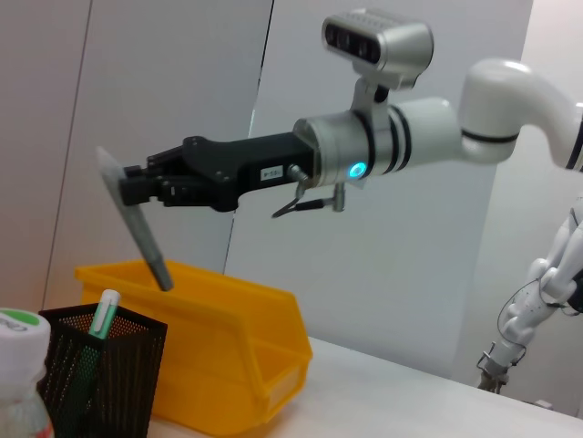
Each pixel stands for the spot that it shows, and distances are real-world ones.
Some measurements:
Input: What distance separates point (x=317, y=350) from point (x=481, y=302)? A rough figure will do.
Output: 190 cm
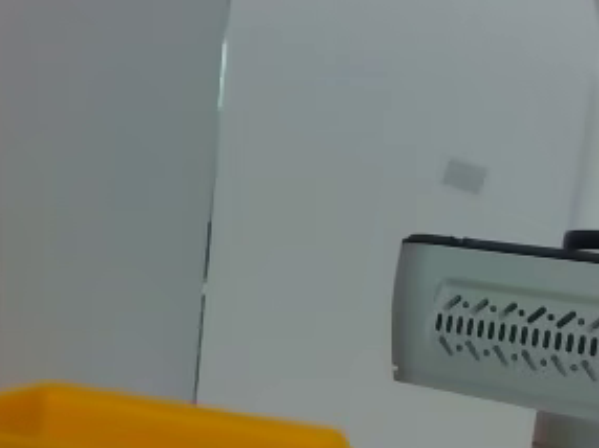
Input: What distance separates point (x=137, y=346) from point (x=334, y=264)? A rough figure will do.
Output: 17 cm
